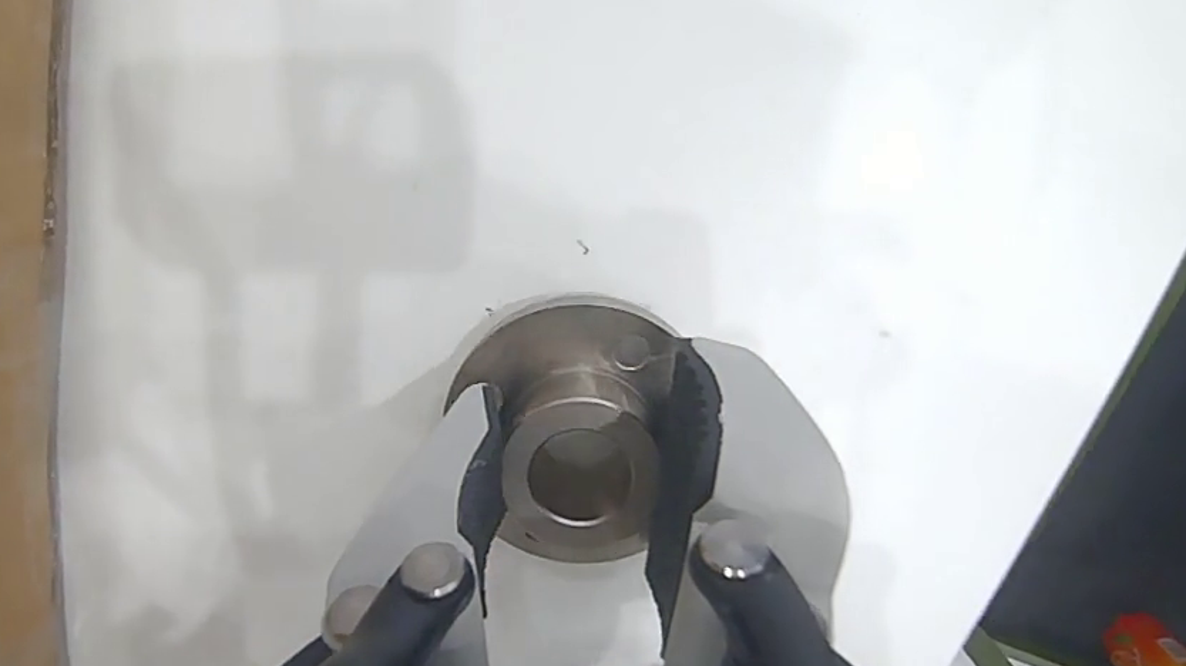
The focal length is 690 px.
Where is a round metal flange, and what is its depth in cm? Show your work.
Location: (581, 373)
Endpoints: (536, 554), (572, 299)
Apparent span = sqrt((572 - 536)**2 + (554 - 299)**2) = 258 px
True span ~ 4.9 cm
Distance from the camera = focal length * true span / apparent span = 690 * 4.9 / 258 = 13.1 cm
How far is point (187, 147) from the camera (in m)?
0.13
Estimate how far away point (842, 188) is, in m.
0.13
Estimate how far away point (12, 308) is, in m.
0.14
